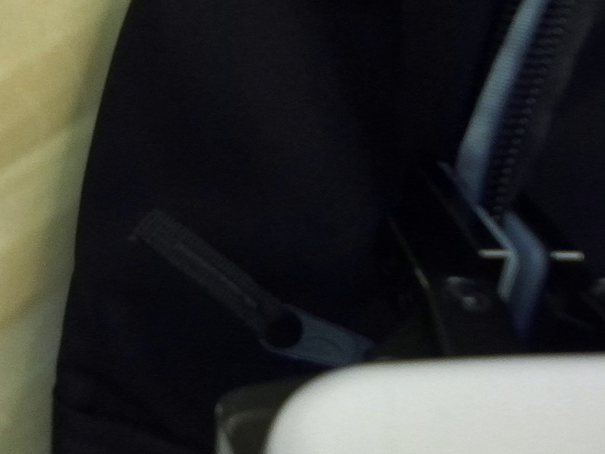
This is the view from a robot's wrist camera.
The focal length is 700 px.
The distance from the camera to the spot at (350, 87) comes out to 7.1 inches.
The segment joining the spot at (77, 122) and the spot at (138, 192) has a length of 2.5 inches.
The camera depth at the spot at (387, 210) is 7.2 inches.
